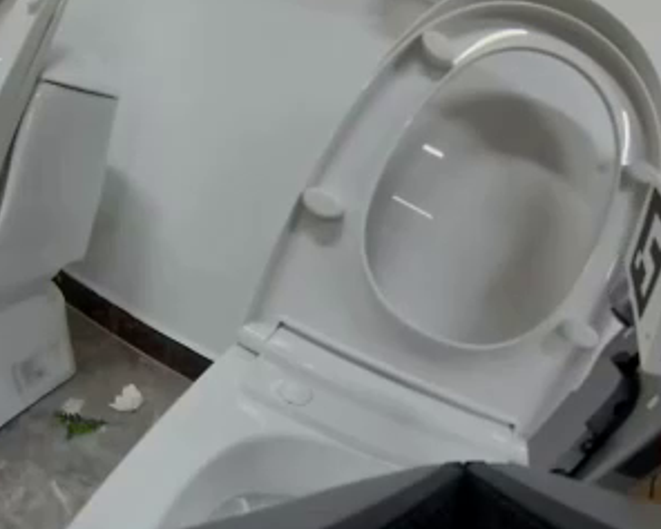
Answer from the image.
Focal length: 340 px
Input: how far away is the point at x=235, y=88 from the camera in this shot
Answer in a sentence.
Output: The camera sees the point at x=235, y=88 at a depth of 67 cm.
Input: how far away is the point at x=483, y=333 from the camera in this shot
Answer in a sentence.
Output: The camera sees the point at x=483, y=333 at a depth of 36 cm.
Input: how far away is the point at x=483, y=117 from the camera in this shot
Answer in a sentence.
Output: The camera sees the point at x=483, y=117 at a depth of 36 cm.
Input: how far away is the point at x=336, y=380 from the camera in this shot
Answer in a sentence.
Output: The camera sees the point at x=336, y=380 at a depth of 35 cm.
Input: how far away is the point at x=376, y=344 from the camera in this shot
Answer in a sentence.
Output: The camera sees the point at x=376, y=344 at a depth of 36 cm.
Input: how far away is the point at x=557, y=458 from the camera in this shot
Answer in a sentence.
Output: The camera sees the point at x=557, y=458 at a depth of 15 cm.
